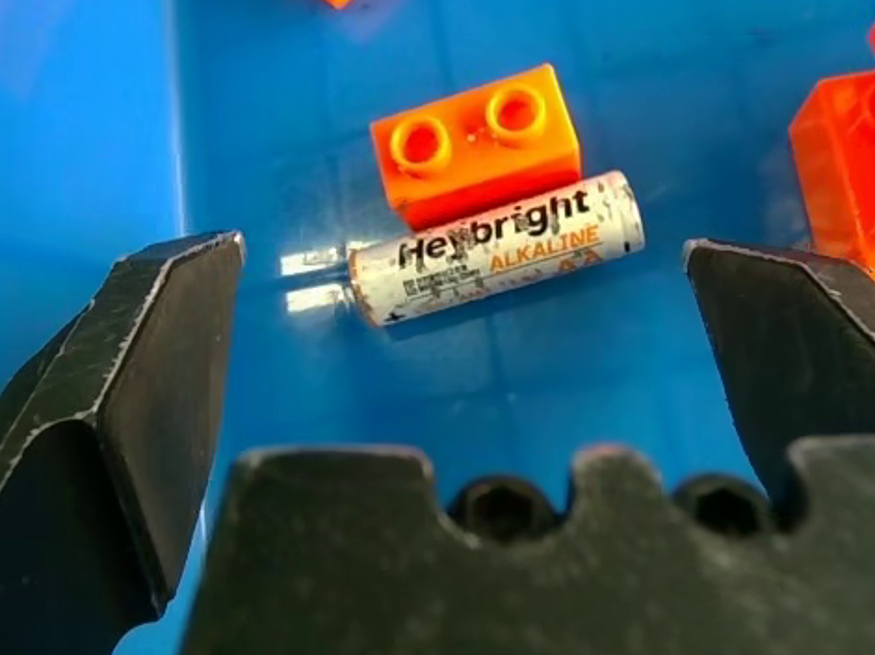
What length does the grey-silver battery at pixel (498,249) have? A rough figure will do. 5 centimetres
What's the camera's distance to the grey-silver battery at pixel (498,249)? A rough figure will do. 12 centimetres
